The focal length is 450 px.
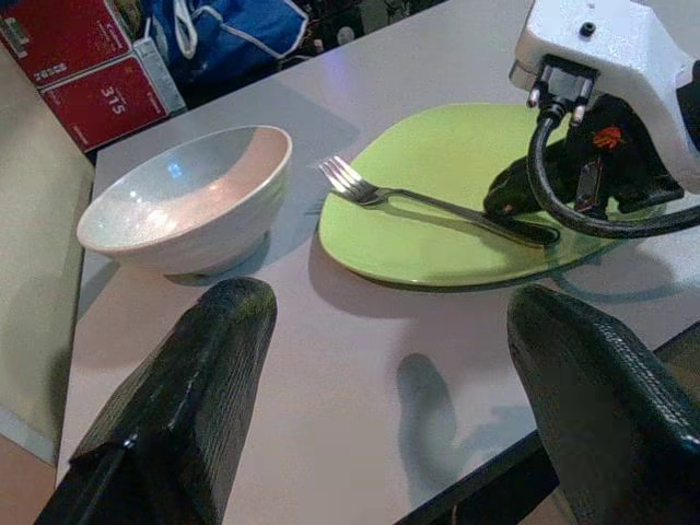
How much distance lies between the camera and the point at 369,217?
12.54 inches

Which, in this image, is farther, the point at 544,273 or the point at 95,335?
the point at 95,335

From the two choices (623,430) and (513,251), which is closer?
(623,430)

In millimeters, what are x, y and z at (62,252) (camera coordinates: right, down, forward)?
(-303, -11, 460)

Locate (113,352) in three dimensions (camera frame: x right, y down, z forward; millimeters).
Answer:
(-159, 60, 292)

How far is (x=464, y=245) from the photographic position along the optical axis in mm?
271

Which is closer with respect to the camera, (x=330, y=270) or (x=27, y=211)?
(x=330, y=270)

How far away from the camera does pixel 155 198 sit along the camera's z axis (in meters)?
0.360

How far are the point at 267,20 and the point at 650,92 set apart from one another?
767 mm

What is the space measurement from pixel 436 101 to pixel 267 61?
0.469 m

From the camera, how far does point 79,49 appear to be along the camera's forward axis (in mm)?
651

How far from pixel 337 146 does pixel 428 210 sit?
0.166 m

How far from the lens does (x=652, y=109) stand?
16.6 cm

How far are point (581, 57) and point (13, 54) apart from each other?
75.6cm

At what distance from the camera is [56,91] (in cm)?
65.9

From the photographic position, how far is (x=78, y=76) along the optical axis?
0.664 m

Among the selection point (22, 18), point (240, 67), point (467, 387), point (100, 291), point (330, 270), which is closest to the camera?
point (467, 387)

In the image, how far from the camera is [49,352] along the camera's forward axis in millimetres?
351

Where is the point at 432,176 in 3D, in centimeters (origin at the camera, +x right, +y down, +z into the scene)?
(5.9, -6.5, 33.6)

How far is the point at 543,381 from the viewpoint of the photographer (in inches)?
3.32

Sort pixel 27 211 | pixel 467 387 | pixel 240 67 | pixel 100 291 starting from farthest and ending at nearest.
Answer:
pixel 240 67, pixel 27 211, pixel 100 291, pixel 467 387

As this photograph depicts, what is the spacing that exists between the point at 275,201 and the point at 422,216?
10.0cm
